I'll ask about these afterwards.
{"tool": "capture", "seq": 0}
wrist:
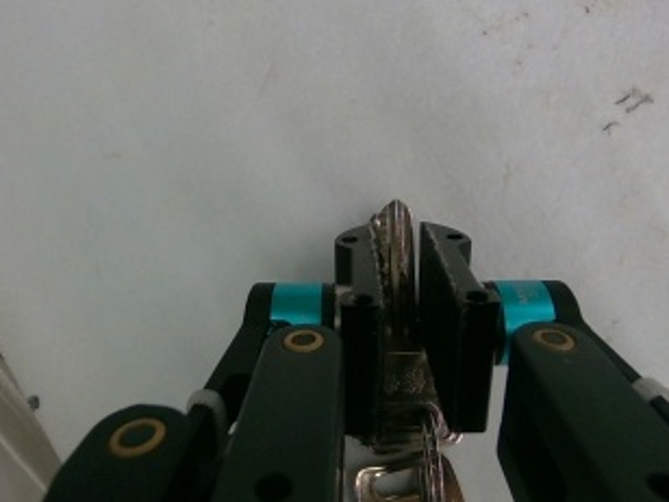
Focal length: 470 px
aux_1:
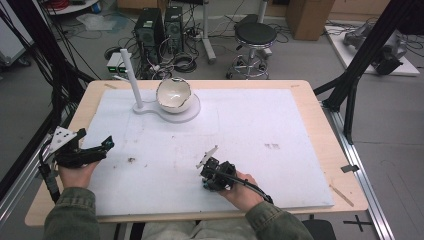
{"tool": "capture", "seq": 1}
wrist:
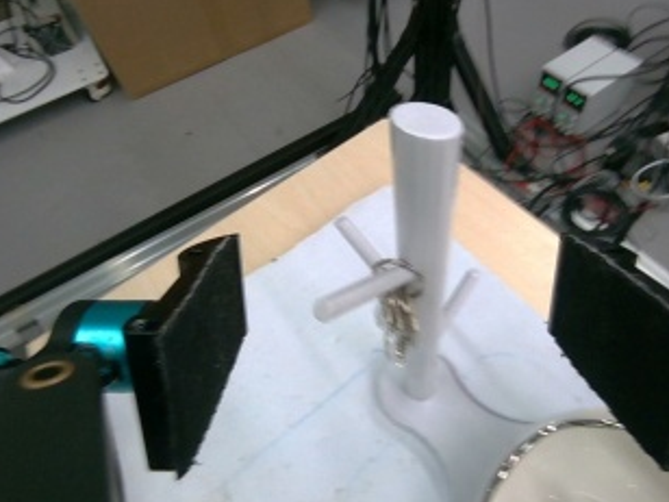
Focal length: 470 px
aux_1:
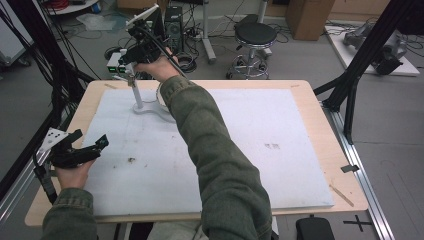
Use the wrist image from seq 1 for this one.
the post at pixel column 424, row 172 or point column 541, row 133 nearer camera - the post at pixel column 424, row 172
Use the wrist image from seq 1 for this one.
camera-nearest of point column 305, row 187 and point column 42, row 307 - point column 305, row 187
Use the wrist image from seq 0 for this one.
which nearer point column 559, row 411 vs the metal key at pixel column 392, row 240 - point column 559, row 411
